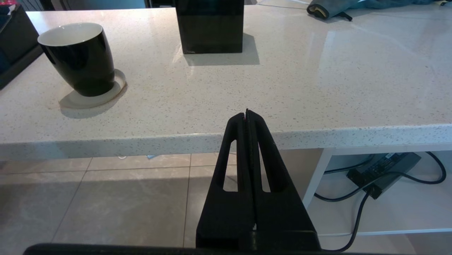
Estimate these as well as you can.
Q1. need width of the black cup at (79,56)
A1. 8.4 cm

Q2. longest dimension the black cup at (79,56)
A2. 11.8 cm

